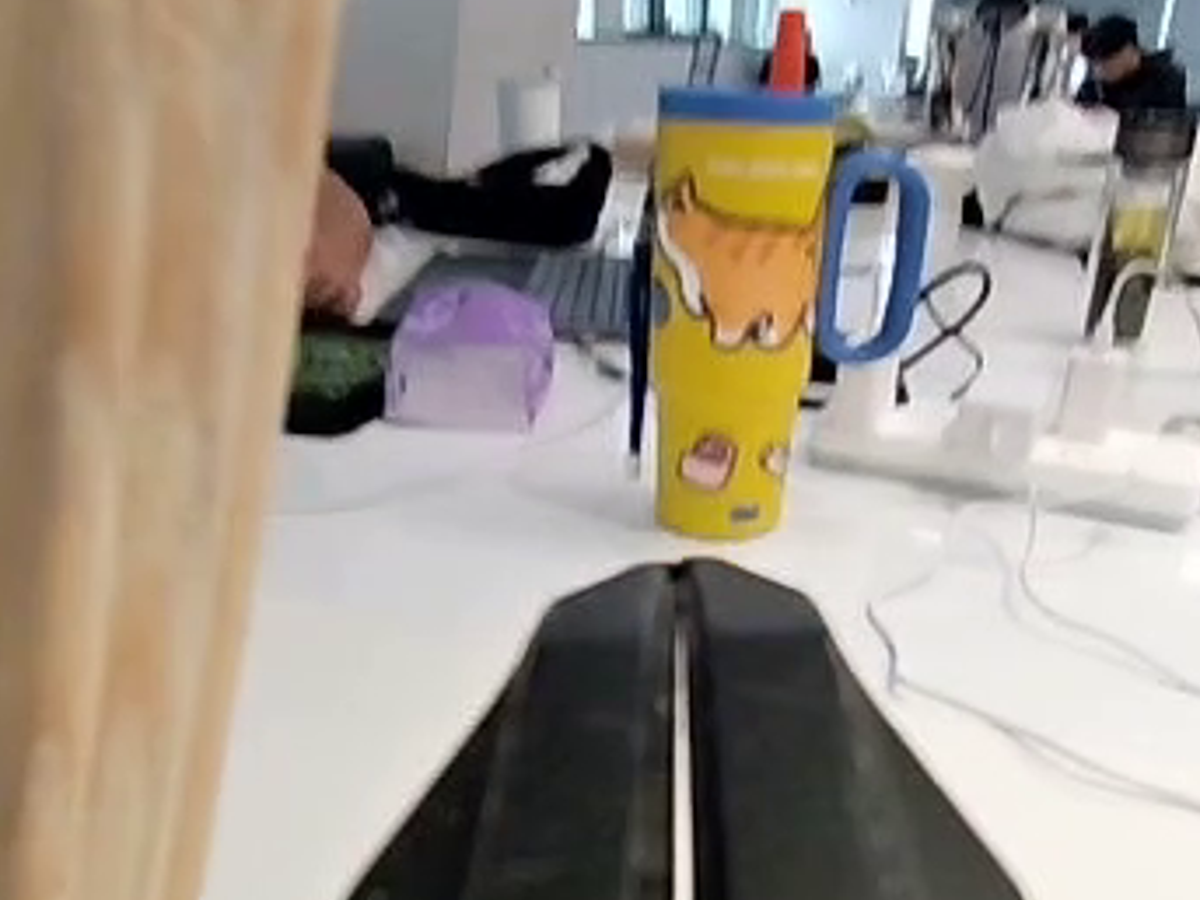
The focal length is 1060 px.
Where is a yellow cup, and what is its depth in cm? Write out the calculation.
Pixel: (739, 344)
Edges: (713, 537), (750, 93)
Span in pixels = √((750 − 713)² + (537 − 93)²) = 446 px
Real span ≈ 20.6 cm
Distance from the camera = focal length × real span / span in pixels = 1060 × 20.6 / 446 = 49.0 cm
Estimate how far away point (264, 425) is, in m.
0.100
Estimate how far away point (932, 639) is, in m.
0.454
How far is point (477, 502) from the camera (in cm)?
57.2
